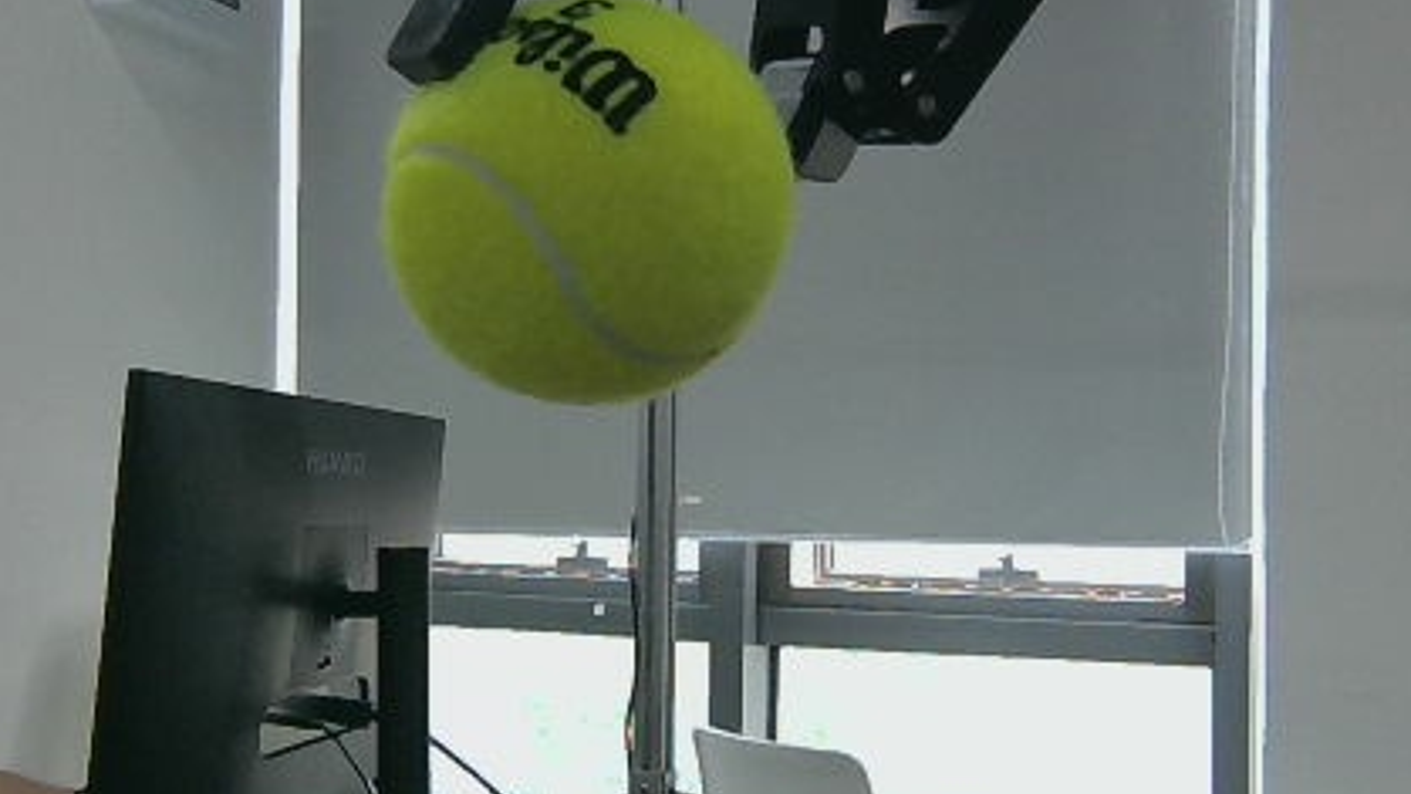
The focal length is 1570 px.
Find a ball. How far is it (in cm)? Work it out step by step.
Position in the image: (589, 190)
Opposite edges: (445, 348), (734, 58)
Size in the image = √((734 − 445)² + (348 − 58)²) = 409 px
True size ≈ 7.0 cm
Depth = focal length × true size / size in the image = 1570 × 7.0 / 409 = 26.9 cm
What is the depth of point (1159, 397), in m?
2.42
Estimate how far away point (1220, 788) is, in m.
2.47
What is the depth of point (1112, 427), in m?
2.44
